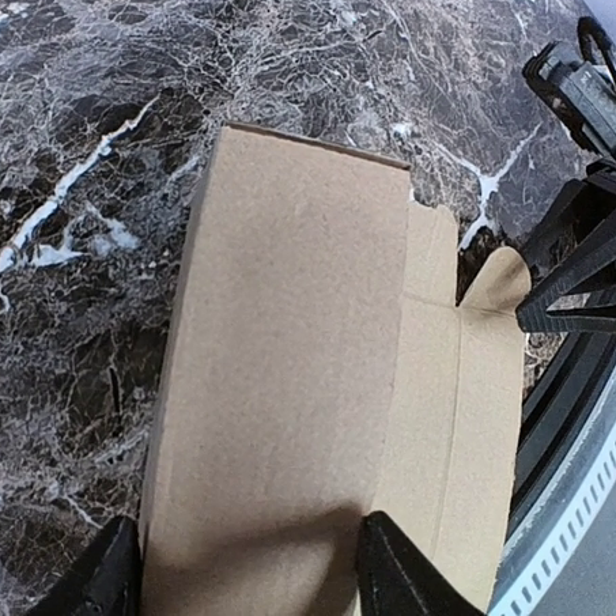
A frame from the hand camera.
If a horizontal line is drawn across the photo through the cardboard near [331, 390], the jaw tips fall below it.
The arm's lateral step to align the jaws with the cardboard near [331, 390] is 16 mm right.
